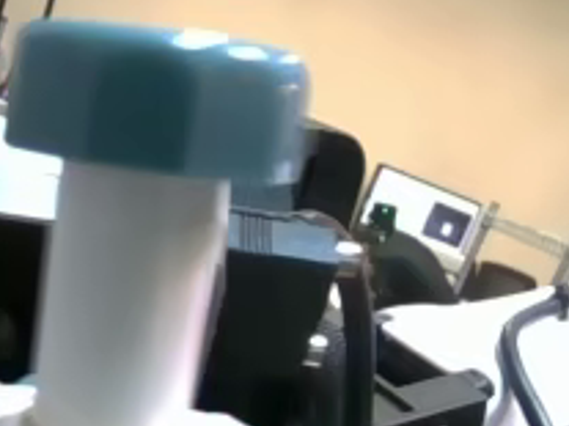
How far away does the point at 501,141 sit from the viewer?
172.78 inches

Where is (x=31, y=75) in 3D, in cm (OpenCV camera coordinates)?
(-2.2, -1.2, 7.6)

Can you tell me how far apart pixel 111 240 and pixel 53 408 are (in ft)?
0.06

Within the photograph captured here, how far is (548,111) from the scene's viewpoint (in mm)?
4418

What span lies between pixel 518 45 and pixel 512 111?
28.3 cm

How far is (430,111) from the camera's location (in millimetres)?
4305

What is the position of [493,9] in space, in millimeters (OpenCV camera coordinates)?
(866, -866, 4312)

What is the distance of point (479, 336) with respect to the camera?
32.6cm

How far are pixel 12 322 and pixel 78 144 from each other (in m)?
0.08

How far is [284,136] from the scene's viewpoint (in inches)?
3.15

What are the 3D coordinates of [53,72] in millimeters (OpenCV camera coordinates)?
(-19, -12, 75)

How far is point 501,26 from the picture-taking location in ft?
14.20

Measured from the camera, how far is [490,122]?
4369 millimetres

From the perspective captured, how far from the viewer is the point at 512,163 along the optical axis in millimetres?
4410

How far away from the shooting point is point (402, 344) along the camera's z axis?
311 millimetres
